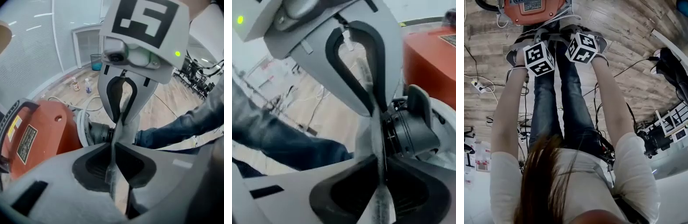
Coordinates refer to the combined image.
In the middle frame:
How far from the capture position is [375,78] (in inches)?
4.56

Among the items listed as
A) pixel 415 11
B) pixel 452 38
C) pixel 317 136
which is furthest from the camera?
pixel 415 11

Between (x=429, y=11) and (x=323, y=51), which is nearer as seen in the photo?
(x=323, y=51)

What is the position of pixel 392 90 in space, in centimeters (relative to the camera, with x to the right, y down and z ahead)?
(5.3, -2.4, 11.0)

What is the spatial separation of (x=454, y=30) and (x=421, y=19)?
178.8 cm

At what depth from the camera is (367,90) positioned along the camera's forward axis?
0.434ft

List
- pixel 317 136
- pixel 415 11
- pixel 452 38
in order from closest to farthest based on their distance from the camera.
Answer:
pixel 452 38 → pixel 317 136 → pixel 415 11

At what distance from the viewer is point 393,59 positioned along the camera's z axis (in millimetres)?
97

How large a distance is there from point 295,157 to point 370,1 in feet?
1.175

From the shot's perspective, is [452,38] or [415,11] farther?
[415,11]

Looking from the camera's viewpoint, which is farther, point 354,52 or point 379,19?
point 354,52

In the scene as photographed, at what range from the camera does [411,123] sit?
0.321 feet

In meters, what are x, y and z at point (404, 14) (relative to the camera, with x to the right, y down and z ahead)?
(0.778, -1.471, 1.070)

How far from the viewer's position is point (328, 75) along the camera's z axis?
0.378ft

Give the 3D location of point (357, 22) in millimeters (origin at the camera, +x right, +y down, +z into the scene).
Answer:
(7, -89, 90)

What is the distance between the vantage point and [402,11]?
1.042m

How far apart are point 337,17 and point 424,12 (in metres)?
1.900

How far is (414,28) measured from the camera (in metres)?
1.036

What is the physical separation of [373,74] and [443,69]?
0.079m

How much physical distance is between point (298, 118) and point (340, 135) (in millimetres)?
537

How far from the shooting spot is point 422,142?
0.091m

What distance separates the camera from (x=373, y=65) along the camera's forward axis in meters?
0.116
